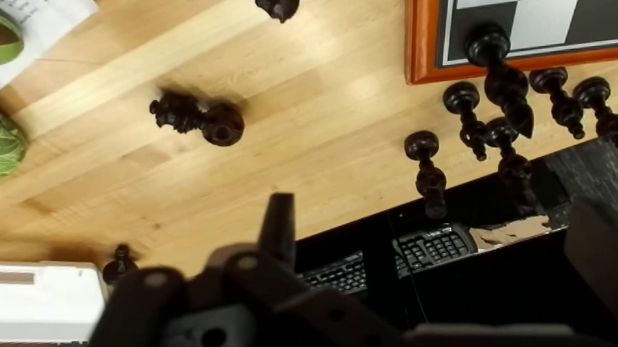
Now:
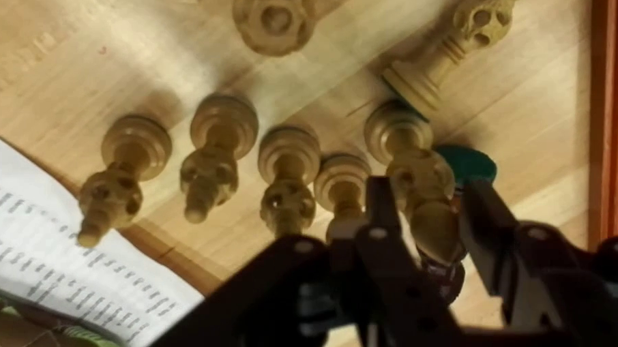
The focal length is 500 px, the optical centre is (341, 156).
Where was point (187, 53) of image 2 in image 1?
out of view
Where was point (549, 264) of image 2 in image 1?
on the gripper
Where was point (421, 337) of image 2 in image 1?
on the gripper
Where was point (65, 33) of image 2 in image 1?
out of view
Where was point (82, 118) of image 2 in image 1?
out of view
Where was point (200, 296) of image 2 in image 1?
out of view
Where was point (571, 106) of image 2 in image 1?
out of view
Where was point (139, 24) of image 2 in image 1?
out of view
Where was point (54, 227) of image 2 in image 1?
out of view
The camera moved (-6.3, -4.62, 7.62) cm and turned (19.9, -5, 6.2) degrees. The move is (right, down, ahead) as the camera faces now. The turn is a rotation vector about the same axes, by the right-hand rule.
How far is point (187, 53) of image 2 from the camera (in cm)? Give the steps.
Match in image 1: out of view, so can't triangulate
Depth ≈ 19.6 cm
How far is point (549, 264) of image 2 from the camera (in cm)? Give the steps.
Match in image 1: it moves with the camera, so can't triangulate
Depth ≈ 11.1 cm
